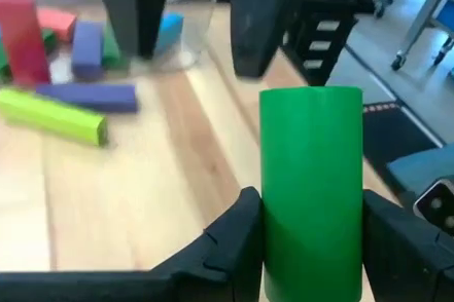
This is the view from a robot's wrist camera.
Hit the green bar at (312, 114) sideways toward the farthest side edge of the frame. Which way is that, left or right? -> Left.
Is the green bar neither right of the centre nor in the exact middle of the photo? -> No.
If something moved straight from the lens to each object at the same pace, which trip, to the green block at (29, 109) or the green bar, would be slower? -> The green block.
